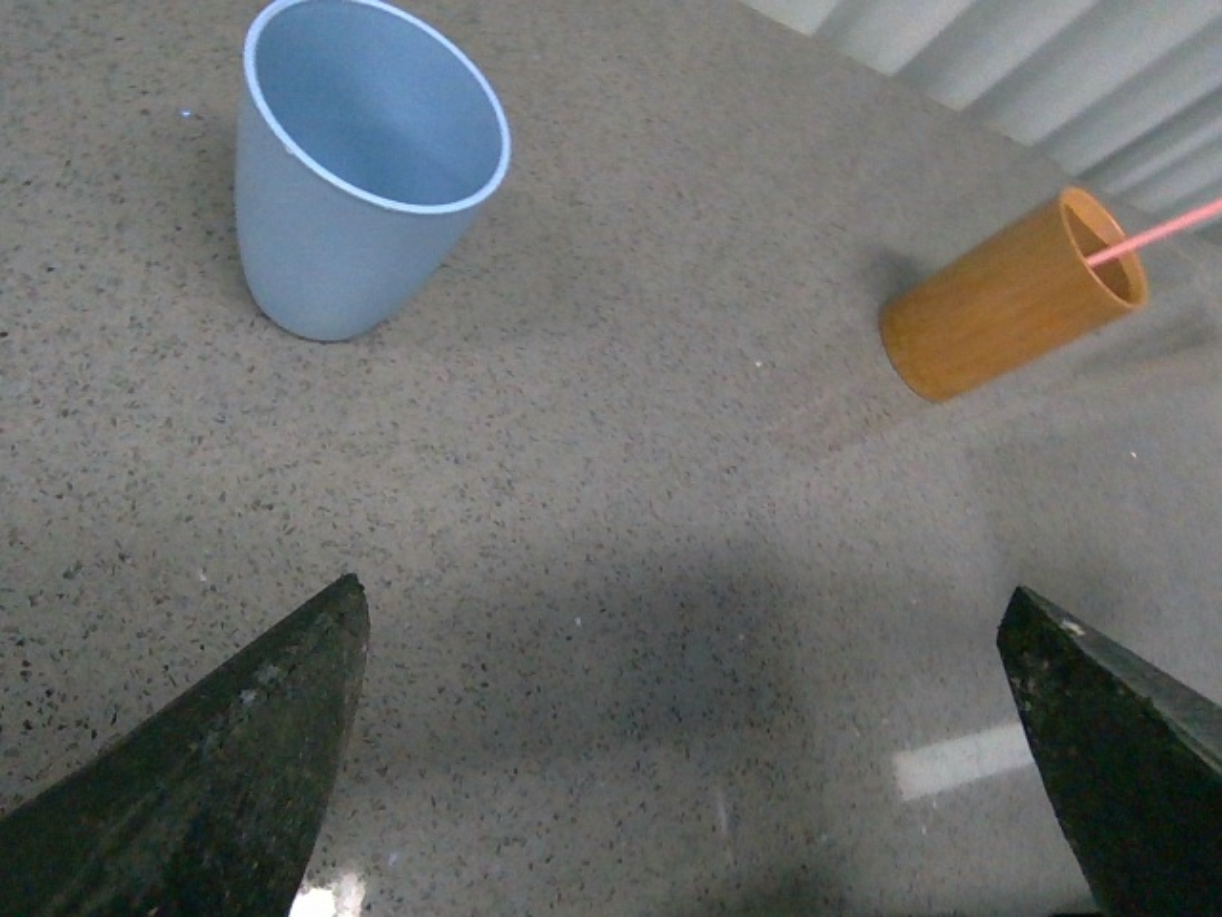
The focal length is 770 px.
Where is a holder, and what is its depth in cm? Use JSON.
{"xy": [1011, 295], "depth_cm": 42.9}
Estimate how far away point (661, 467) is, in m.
0.364
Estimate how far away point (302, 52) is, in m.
0.235
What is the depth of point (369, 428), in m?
0.294
